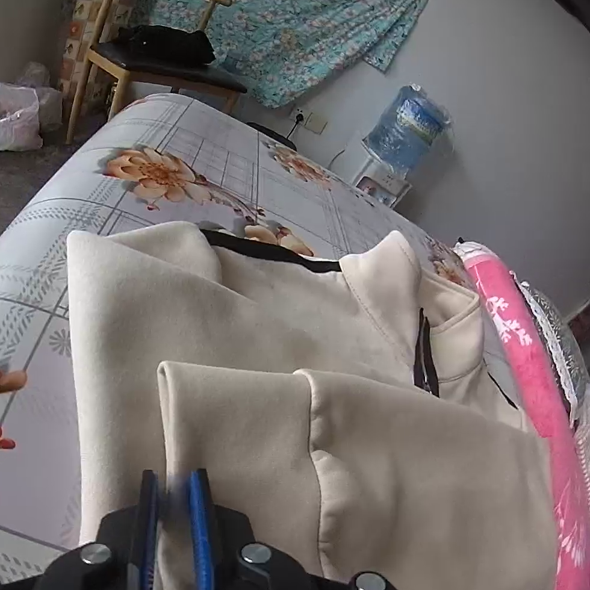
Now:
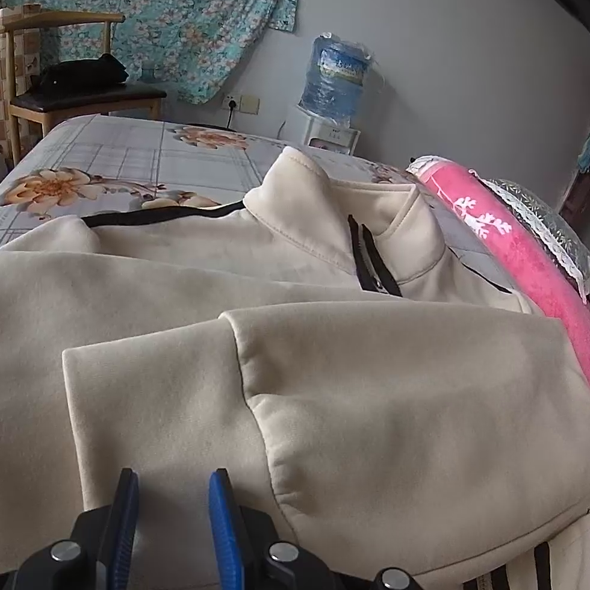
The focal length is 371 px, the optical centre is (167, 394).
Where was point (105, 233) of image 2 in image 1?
[223, 257]
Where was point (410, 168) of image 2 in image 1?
[457, 249]
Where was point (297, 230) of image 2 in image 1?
[380, 313]
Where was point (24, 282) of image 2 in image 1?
[155, 296]
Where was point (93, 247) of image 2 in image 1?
[216, 274]
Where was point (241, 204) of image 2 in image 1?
[337, 266]
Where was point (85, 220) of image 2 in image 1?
[204, 233]
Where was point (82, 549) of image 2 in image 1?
on the gripper
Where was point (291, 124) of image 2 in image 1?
[348, 155]
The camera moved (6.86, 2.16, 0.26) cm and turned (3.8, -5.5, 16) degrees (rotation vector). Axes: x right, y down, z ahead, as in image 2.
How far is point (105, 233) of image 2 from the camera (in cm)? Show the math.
Match in image 1: (223, 257)
Lens distortion: too large to triangulate
Estimated depth ≈ 20.7 cm
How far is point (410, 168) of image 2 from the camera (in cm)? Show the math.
Match in image 1: (457, 249)
Lens distortion: too large to triangulate
Estimated depth ≈ 51.5 cm
